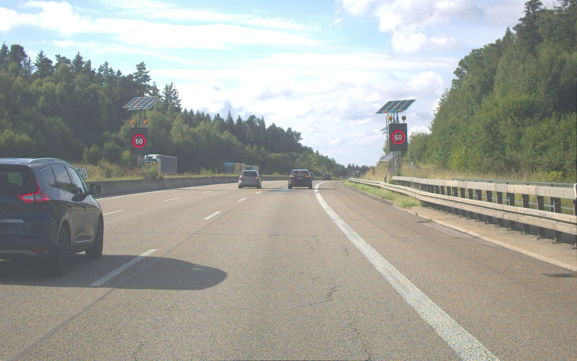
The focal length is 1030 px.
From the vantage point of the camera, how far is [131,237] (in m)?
22.6

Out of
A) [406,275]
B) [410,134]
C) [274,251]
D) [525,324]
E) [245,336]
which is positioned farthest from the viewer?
[410,134]

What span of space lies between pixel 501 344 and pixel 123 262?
892 centimetres

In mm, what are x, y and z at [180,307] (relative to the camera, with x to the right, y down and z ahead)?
(-1179, 1440, 11483)

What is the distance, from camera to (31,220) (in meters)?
12.1

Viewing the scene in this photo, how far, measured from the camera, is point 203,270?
15.6m

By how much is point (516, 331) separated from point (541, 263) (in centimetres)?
754

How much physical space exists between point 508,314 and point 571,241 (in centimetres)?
875

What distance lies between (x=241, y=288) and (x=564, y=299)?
4.02 meters

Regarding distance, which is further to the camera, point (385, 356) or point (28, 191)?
point (28, 191)

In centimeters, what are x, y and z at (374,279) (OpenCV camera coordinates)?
(122, 142, 1436)

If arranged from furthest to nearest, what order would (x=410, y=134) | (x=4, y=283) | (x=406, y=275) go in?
1. (x=410, y=134)
2. (x=406, y=275)
3. (x=4, y=283)

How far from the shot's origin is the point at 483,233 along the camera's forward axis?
23.6 m

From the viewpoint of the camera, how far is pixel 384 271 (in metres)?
15.6

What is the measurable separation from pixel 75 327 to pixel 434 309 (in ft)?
13.1

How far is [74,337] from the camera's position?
30.0 ft

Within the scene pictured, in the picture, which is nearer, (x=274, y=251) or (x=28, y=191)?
(x=28, y=191)

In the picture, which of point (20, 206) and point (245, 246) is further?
point (245, 246)

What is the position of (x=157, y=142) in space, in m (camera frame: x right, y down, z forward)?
(-9.89, -2.62, 78.72)

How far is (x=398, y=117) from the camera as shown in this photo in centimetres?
7716

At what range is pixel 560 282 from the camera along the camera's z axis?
1425cm

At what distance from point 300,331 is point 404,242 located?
12215mm

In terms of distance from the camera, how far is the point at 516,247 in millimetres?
19957
